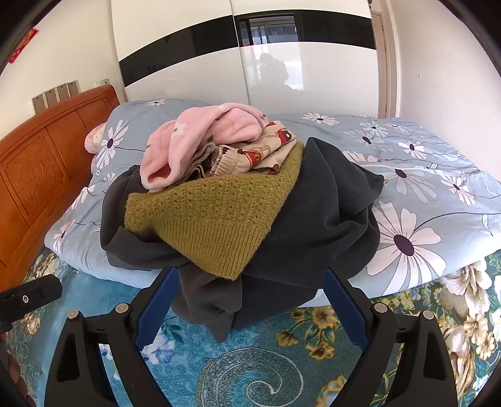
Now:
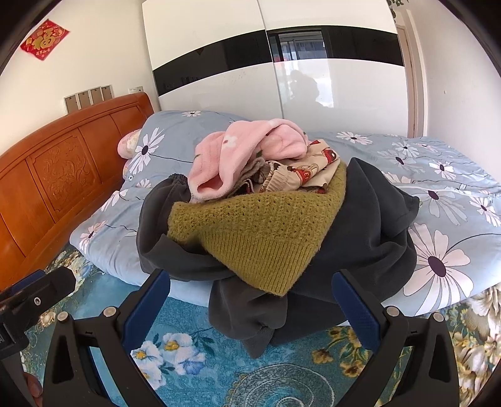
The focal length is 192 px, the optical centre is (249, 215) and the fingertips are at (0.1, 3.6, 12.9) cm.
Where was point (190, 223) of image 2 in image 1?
[141, 213]
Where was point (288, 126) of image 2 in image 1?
[239, 109]
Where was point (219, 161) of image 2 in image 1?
[168, 149]
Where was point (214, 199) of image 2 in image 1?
[163, 188]
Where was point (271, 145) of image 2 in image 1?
[222, 129]
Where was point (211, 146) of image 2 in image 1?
[161, 136]
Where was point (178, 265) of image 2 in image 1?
[137, 255]
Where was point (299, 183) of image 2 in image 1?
[249, 166]
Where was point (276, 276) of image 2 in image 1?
[225, 260]
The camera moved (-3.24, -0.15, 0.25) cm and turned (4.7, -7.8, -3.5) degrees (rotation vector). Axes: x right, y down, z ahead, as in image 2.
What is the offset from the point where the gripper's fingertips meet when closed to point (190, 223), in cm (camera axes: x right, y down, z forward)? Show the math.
In image 1: (141, 213)
Lens distortion: too large to triangulate
Depth by eye ≈ 24.0 cm
Right of the camera ≈ -7.7 cm
Down from the camera ≈ 1.1 cm
From the fingertips = (right, down, depth) - fingertips = (-7.7, 1.1, 24.0) - (0.1, 3.6, 12.9) = (-7.8, -2.5, 11.1) cm
Between the fingers? no
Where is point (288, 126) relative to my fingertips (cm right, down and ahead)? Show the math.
In image 1: (239, 109)
Lens distortion: too large to triangulate
Depth by eye ≈ 30.5 cm
Right of the camera ≈ 6.7 cm
Down from the camera ≈ -15.5 cm
From the fingertips = (right, down, depth) - fingertips = (6.7, -15.5, 30.5) - (0.1, 3.6, 12.9) = (6.6, -19.1, 17.6) cm
Between the fingers? no
